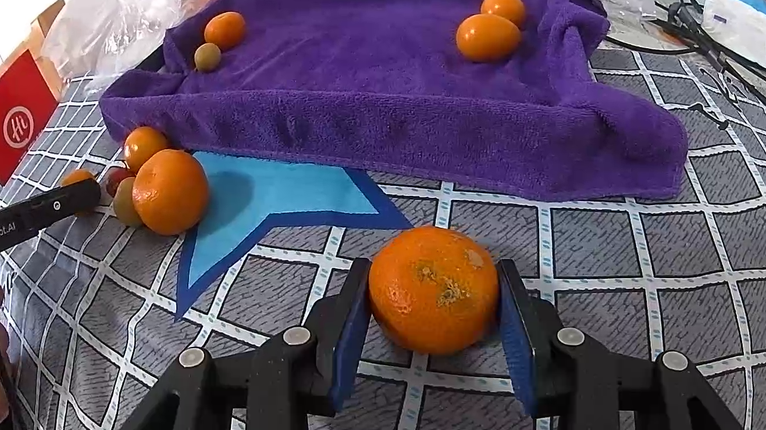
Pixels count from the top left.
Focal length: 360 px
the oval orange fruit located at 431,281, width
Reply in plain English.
I'd say 37 mm.
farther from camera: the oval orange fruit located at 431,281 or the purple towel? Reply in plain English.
I think the purple towel.
